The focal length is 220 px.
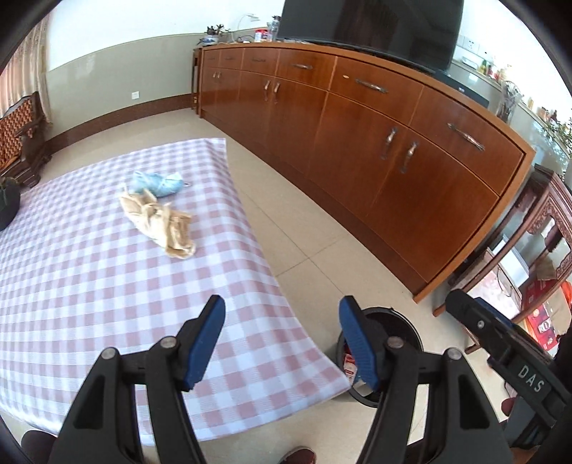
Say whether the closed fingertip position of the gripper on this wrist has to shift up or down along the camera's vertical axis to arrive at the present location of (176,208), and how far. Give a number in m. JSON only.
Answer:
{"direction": "up", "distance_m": 0.085}

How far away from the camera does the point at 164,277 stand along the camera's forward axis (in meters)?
0.210

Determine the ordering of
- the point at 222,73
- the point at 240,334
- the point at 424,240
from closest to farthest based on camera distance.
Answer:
the point at 240,334, the point at 424,240, the point at 222,73

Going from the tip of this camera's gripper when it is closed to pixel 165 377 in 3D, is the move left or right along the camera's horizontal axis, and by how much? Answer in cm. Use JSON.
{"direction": "left", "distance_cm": 3.7}

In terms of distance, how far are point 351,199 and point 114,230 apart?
2.859 ft

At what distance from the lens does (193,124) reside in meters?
1.707

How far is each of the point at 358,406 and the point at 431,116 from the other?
36.62 inches

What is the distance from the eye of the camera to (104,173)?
1.074ft

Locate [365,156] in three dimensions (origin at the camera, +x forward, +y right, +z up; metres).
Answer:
(0.754, 0.334, 0.340)

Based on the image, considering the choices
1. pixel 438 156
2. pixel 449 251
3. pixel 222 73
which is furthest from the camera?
pixel 222 73

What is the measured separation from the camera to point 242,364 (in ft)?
0.545

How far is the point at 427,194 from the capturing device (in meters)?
0.607

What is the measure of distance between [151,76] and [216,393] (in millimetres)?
2722

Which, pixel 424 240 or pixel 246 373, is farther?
pixel 424 240

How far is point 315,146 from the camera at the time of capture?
935 millimetres

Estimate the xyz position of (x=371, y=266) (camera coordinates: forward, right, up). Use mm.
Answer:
(877, 395, -97)

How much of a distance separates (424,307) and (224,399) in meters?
0.934

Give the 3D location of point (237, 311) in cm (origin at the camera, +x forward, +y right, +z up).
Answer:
(19.9, -4.0, -6.5)

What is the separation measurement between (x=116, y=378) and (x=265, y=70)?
1.348 meters

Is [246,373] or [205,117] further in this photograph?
[205,117]

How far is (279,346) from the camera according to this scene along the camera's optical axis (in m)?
0.185

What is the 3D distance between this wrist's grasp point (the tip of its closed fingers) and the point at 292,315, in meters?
0.120

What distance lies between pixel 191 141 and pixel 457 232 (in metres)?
0.836

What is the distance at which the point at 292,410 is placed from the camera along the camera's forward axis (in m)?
0.149

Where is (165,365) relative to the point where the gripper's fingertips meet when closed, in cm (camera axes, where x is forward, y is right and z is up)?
(-7.0, -4.0, -0.8)

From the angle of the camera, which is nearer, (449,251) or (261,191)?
(449,251)

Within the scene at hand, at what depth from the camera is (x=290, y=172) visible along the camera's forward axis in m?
1.154
